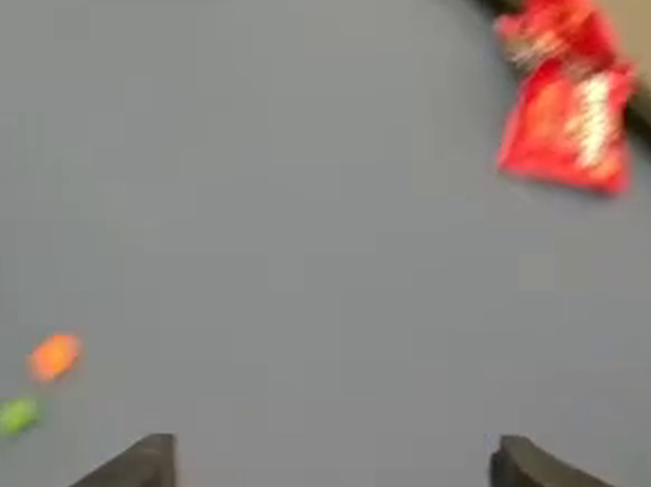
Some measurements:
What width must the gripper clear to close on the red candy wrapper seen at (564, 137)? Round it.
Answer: Just about 6 centimeters.
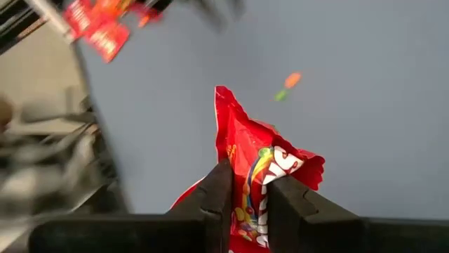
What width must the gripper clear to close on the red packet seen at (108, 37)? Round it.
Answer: Just about 7 centimeters.
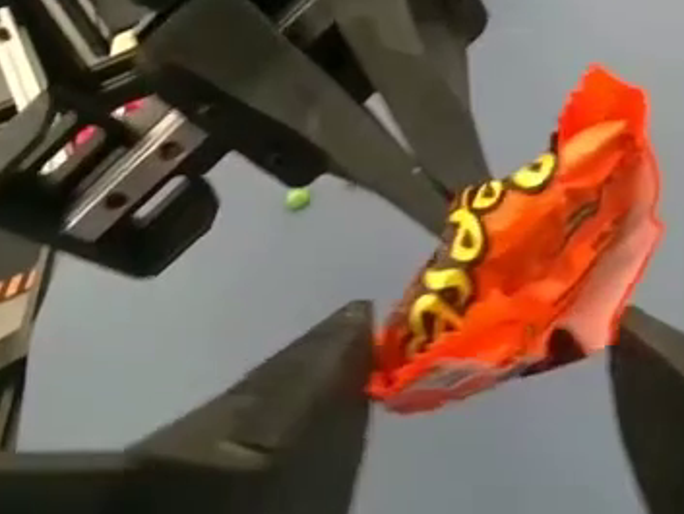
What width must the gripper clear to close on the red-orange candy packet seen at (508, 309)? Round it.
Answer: Just about 3 centimeters.
